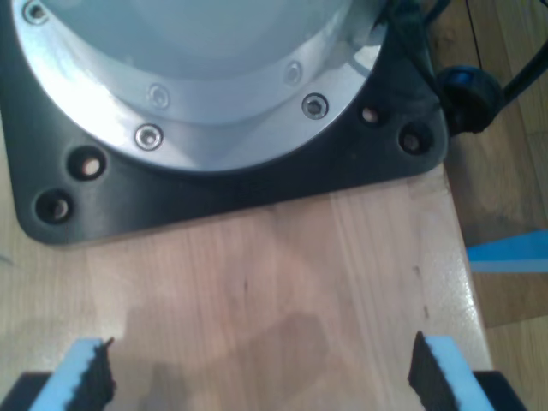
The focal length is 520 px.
I want to know how far point (185, 129) is from the camera. Use centimetres. -> 13.3
How far into the scene is point (443, 271), counting from the camera? Use centimetres. -> 18.5
What's the range from the camera to point (4, 60)? Use centimetres. -> 17.6
